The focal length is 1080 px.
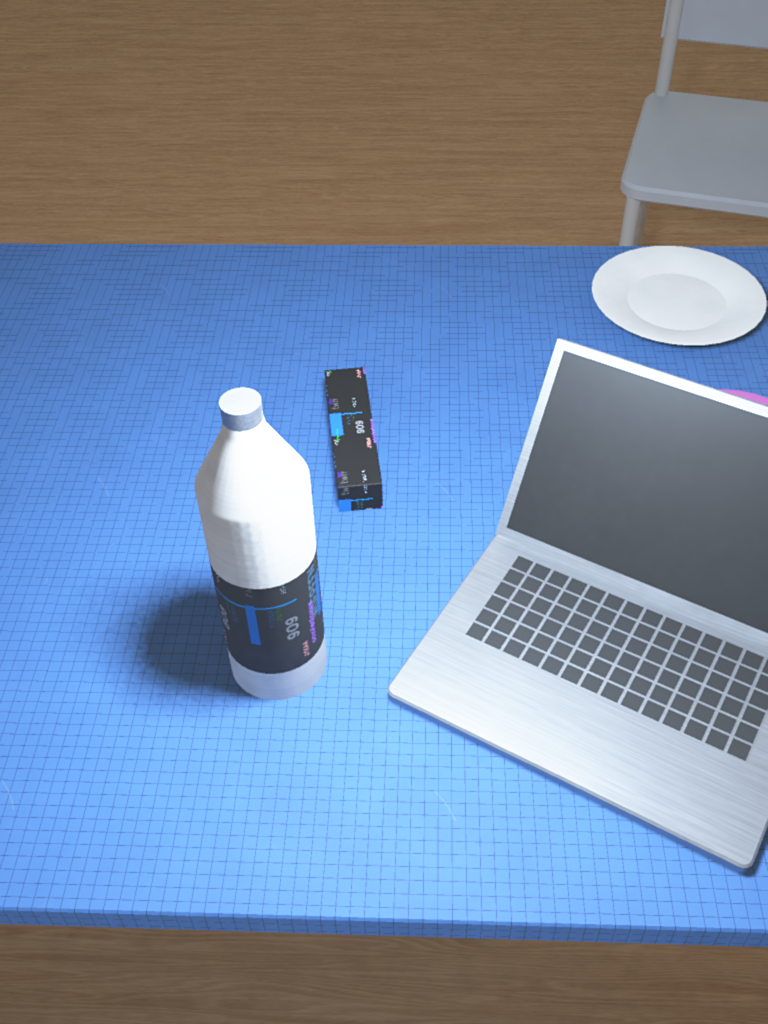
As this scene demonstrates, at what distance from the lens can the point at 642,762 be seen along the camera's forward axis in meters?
0.897

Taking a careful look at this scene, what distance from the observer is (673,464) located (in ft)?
3.250

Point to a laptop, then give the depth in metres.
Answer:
(622,607), 1.011 metres

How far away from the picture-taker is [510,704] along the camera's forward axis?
93.9cm

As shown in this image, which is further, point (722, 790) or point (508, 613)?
point (508, 613)

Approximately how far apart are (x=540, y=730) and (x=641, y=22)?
3.366 meters

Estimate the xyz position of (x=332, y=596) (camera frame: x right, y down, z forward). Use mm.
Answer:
(-50, 82, 1042)

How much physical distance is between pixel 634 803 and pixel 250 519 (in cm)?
38.7

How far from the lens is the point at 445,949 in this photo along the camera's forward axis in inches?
58.67

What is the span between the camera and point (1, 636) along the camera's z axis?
3.334 ft

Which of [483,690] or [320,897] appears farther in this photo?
[483,690]

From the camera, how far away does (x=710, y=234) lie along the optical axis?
2726mm

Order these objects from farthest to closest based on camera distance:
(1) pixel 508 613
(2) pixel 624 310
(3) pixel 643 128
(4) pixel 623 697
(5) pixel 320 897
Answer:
(3) pixel 643 128, (2) pixel 624 310, (1) pixel 508 613, (4) pixel 623 697, (5) pixel 320 897

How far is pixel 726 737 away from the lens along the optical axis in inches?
35.84

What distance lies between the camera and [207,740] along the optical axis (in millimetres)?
933

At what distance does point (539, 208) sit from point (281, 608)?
86.62 inches

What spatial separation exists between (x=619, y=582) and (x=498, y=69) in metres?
2.800

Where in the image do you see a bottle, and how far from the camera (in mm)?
(262, 552), 819 mm

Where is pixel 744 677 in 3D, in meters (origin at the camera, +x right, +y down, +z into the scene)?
(0.319, 0.146, 0.952)
